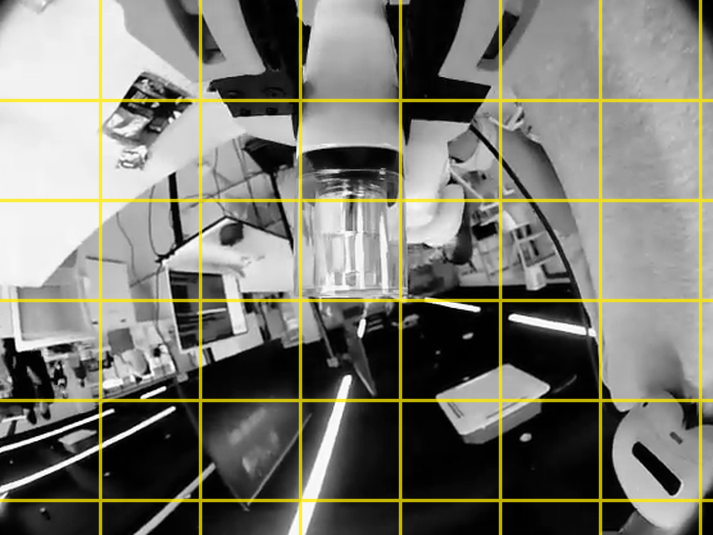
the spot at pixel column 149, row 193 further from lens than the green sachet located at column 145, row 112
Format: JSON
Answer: {"answer": true}
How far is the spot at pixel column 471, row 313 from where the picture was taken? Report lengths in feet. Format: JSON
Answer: {"answer_ft": 16.9}
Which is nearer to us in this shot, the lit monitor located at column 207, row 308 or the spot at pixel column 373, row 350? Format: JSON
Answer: {"answer": "lit monitor located at column 207, row 308"}
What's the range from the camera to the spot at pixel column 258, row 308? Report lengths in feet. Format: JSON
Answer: {"answer_ft": 16.0}
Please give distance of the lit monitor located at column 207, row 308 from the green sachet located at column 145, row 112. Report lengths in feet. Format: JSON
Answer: {"answer_ft": 1.9}
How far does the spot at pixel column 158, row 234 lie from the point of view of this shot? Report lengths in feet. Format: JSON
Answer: {"answer_ft": 7.0}
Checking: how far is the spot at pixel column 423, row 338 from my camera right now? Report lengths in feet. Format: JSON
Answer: {"answer_ft": 16.9}
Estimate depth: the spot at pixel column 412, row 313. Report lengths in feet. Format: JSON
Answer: {"answer_ft": 17.1}
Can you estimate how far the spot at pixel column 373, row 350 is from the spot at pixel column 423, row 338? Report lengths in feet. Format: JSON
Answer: {"answer_ft": 3.4}
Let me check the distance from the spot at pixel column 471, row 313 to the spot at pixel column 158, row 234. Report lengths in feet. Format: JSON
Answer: {"answer_ft": 17.7}
